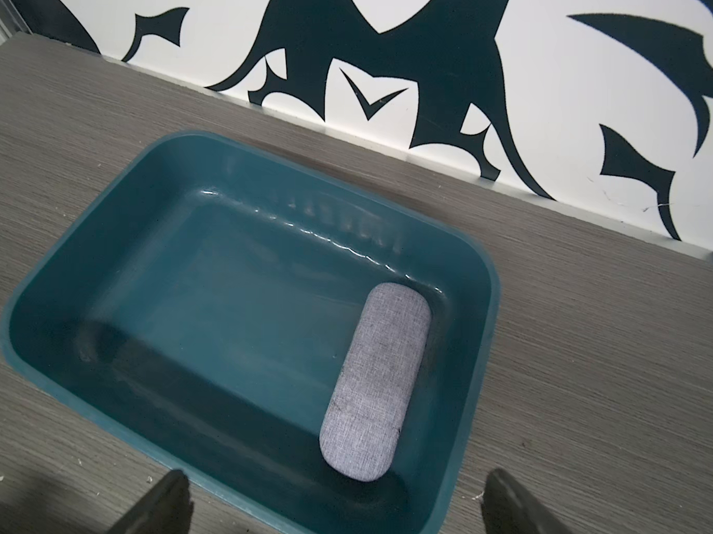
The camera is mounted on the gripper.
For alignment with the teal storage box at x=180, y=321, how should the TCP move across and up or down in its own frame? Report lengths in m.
left by 0.158, down by 0.088

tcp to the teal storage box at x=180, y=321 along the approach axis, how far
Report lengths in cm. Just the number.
22.0

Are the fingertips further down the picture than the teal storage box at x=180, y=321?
yes

